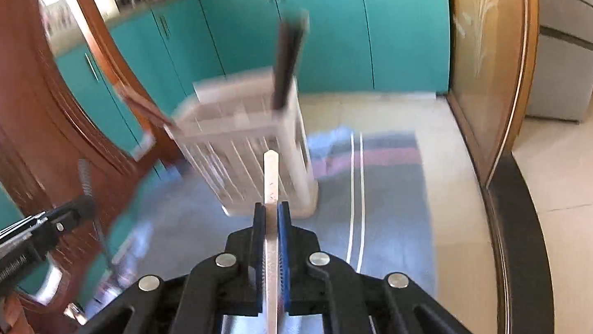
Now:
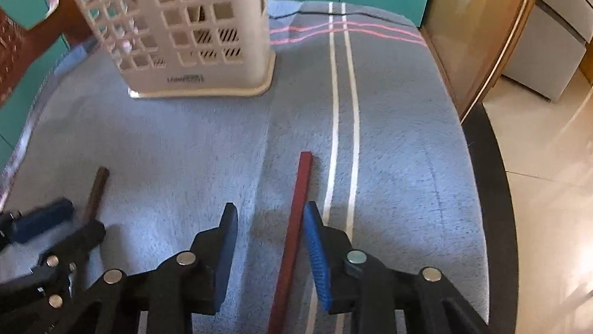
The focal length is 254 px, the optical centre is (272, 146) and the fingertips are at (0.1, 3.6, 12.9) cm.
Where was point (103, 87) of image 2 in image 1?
[203, 205]
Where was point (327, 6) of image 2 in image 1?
[350, 140]
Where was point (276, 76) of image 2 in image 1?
[319, 202]
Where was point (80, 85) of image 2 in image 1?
[184, 202]
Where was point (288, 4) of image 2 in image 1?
[324, 138]
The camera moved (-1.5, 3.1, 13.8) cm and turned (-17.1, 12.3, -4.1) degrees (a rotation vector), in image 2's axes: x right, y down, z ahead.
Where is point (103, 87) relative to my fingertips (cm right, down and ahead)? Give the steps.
In image 1: (203, 205)
Lens distortion: too large to triangulate
Depth ~ 21.4 cm
Right of the camera ~ -17.4 cm
Down from the camera ~ -6.1 cm
From the fingertips = (right, down, depth) - fingertips = (-17.4, -6.1, 21.4) - (0.1, 3.6, 12.9) = (-17.5, -9.7, 8.5) cm
Between the fingers? no
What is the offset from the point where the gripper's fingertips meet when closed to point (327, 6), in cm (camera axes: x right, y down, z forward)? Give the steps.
In image 1: (350, 140)
Lens distortion: too large to triangulate
Depth ~ 23.5 cm
Right of the camera ~ 5.8 cm
Down from the camera ~ -14.8 cm
From the fingertips = (right, down, depth) - fingertips = (5.8, -14.8, 23.5) - (0.1, 3.6, 12.9) = (5.7, -18.4, 10.6) cm
Between the fingers? no
